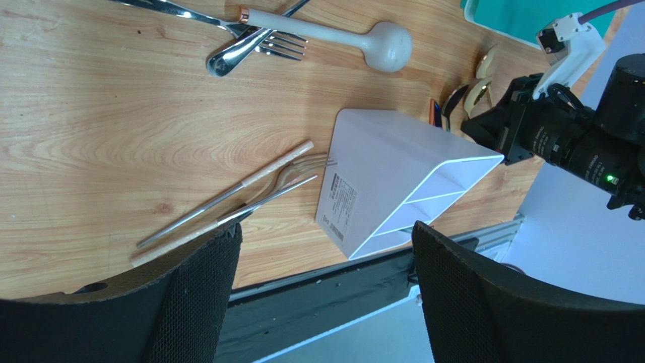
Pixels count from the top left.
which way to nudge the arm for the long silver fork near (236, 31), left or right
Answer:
Left.
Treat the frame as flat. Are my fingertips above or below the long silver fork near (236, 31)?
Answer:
Below.
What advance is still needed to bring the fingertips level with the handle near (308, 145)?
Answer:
6.3 inches.
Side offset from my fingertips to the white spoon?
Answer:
Right by 2.0 inches.
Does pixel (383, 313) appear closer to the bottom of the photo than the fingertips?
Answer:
Yes.
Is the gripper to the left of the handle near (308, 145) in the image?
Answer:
No.
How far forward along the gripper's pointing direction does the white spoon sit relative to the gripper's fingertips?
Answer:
8.3 inches.
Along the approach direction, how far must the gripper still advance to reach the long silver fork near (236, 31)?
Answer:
6.4 inches.
